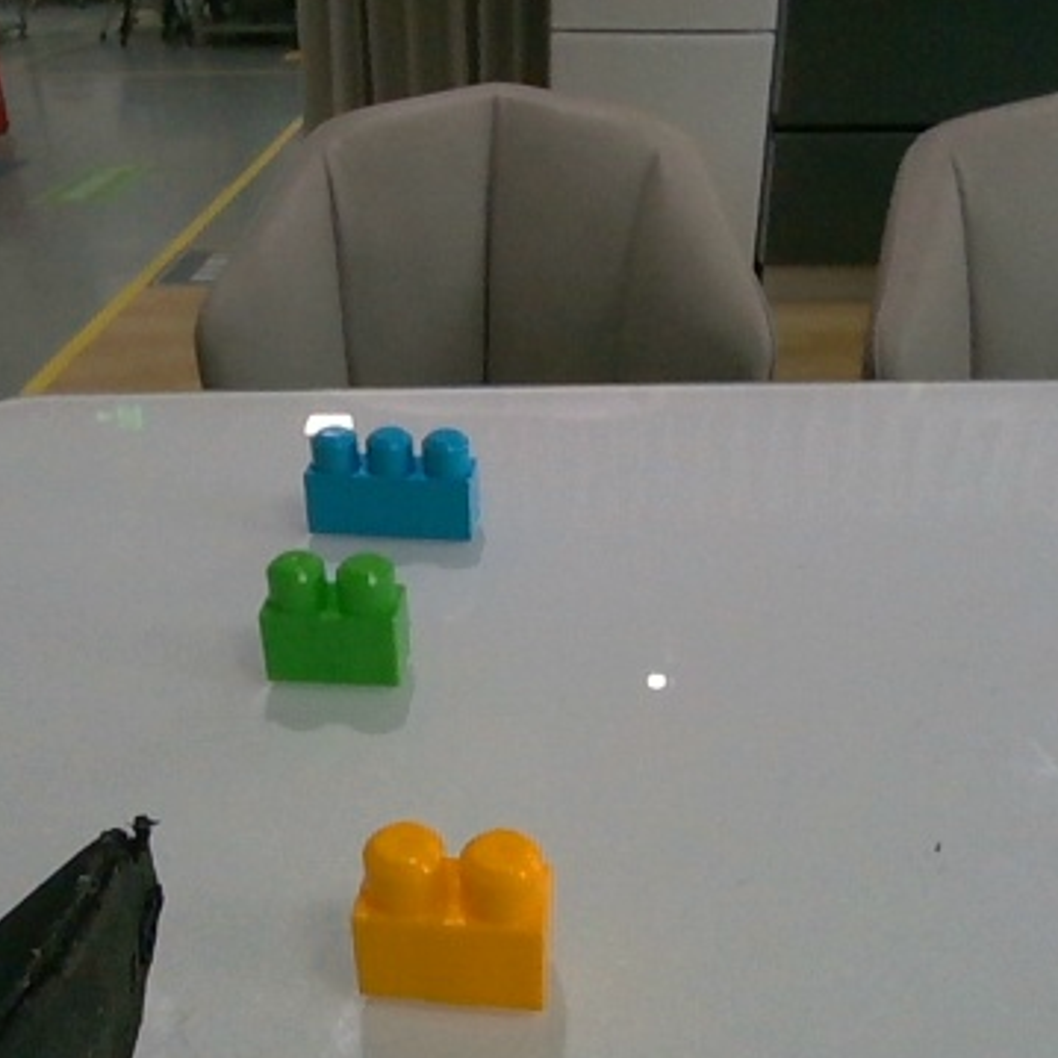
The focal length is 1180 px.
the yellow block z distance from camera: 15 inches.
